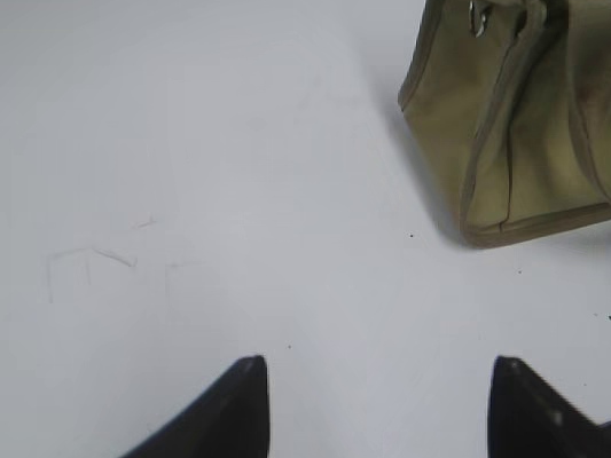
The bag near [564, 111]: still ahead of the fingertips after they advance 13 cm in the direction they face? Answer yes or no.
yes
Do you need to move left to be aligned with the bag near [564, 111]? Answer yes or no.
no
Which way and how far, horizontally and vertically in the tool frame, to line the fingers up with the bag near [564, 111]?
11.5 cm to the right / 3.1 cm up
